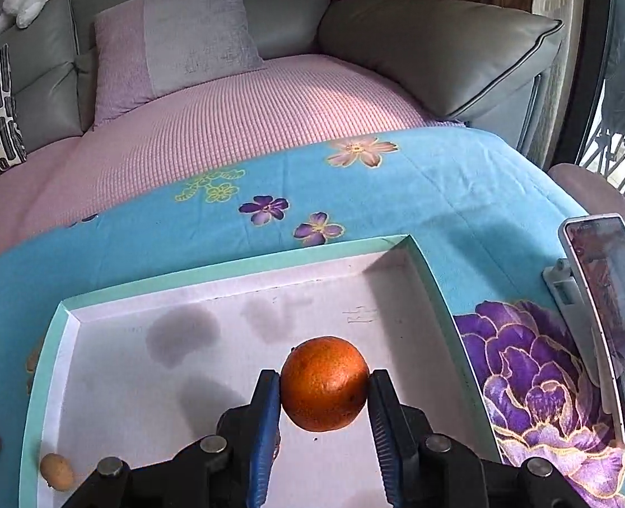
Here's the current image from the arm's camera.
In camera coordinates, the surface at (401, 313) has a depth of 225 millimeters.
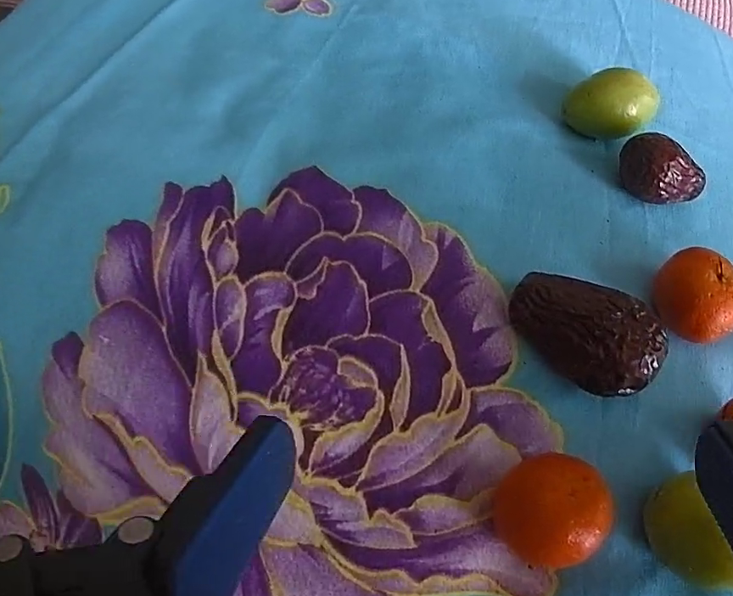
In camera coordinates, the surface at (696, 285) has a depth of 164 millimeters.
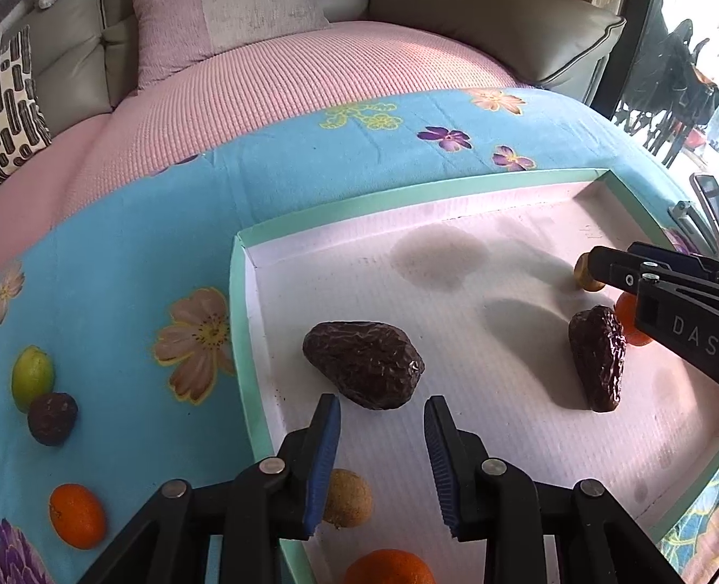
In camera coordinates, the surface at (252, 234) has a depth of 174 millimeters.
